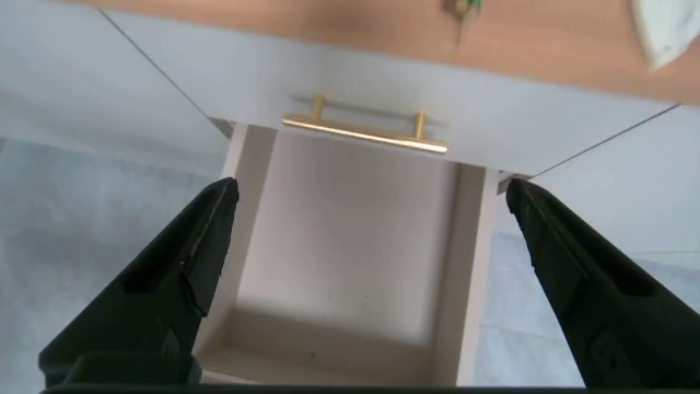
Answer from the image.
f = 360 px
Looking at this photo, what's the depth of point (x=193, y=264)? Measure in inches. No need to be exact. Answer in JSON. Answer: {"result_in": 4}
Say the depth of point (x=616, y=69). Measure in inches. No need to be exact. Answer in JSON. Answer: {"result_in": 8}
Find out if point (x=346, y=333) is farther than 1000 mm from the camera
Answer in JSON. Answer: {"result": false}
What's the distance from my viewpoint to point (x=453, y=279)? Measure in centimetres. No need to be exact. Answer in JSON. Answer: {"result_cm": 49}
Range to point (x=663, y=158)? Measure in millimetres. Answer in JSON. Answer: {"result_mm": 295}
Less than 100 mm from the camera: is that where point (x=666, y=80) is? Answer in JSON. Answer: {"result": false}
